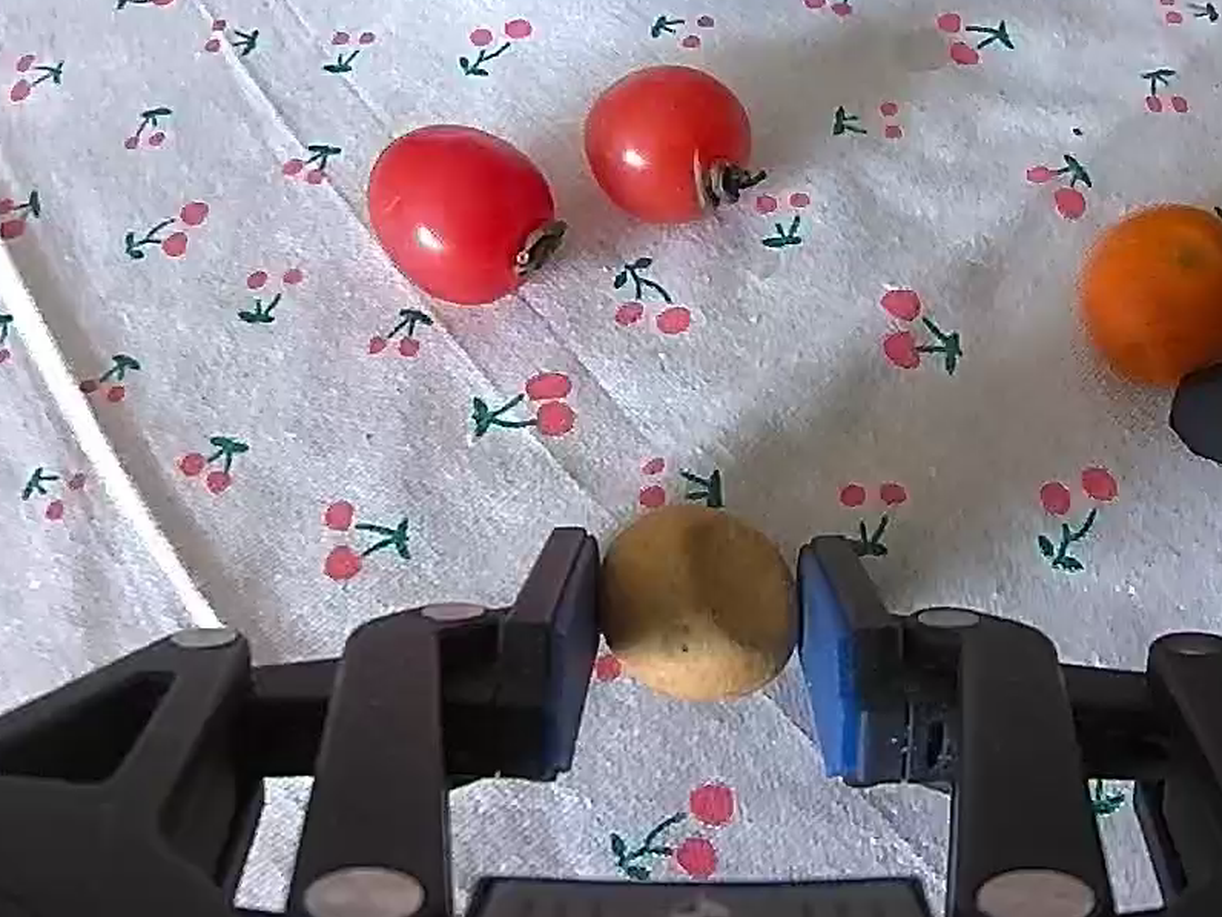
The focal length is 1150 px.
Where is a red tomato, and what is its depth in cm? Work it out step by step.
Pixel: (455, 201)
Opposite edges: (394, 141), (524, 276)
Size in pixels = √((524 - 394)² + (276 - 141)²) = 187 px
Real size ≈ 3.3 cm
Distance from the camera = focal length × real size / size in pixels = 1150 × 3.3 / 187 = 20.3 cm
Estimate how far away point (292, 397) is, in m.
0.192
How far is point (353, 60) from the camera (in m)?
0.240
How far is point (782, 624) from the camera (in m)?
0.149
